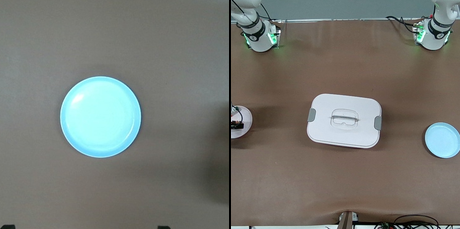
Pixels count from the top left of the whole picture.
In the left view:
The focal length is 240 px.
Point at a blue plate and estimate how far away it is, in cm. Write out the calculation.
Pixel: (100, 116)
Opposite edges: (71, 88), (129, 145)
Size in the image = sqrt((129 - 71)^2 + (145 - 88)^2) = 81 px
Actual size ≈ 18.7 cm
Depth = focal length * actual size / size in the image = 240 * 18.7 / 81 = 55.4 cm
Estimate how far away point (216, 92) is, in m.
0.559
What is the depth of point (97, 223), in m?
0.617
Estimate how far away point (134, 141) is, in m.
0.580
